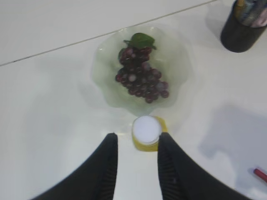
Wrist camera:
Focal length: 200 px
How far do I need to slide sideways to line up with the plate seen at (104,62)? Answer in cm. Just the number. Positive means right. -8
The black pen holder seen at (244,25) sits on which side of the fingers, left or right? right
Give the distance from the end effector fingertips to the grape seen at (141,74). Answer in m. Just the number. 0.33
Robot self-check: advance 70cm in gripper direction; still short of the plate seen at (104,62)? no
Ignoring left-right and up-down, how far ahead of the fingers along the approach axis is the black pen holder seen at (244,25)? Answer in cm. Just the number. 34
